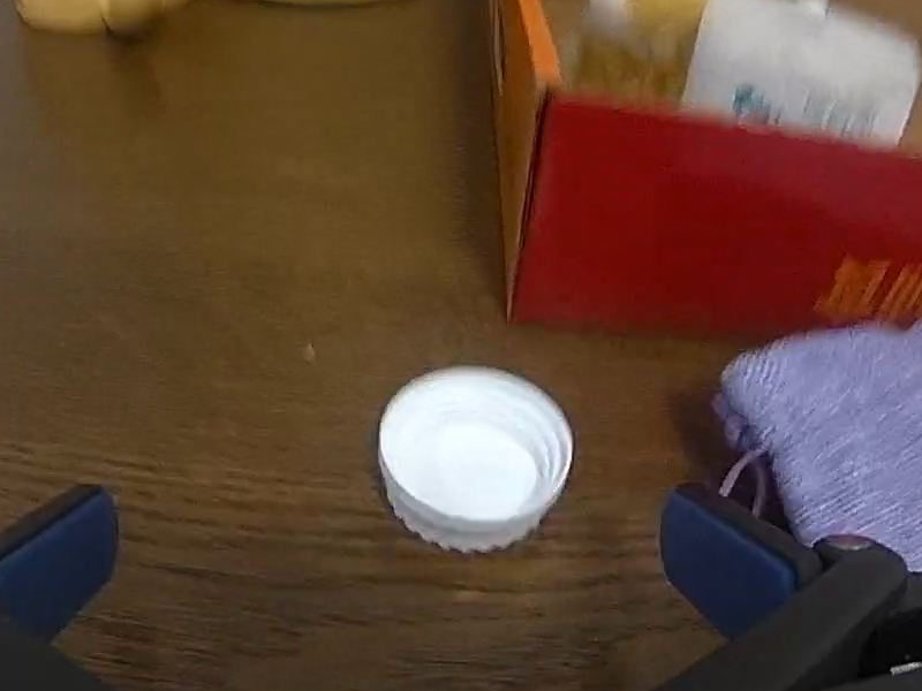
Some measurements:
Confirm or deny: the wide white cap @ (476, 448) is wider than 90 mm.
Nope.
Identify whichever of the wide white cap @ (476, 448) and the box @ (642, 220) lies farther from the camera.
box
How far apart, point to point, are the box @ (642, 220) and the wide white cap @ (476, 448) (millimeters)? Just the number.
72
